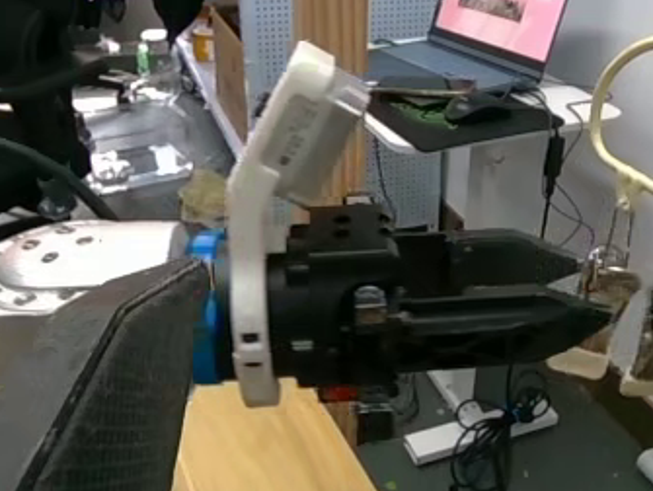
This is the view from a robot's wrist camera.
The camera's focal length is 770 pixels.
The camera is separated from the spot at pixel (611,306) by 258 millimeters.
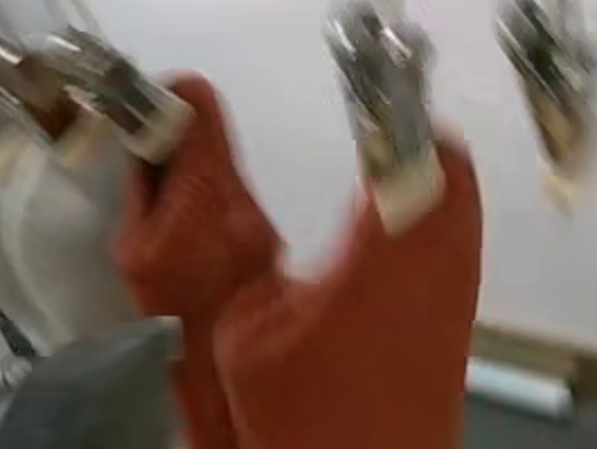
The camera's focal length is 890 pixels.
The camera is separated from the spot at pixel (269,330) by 209 millimeters.
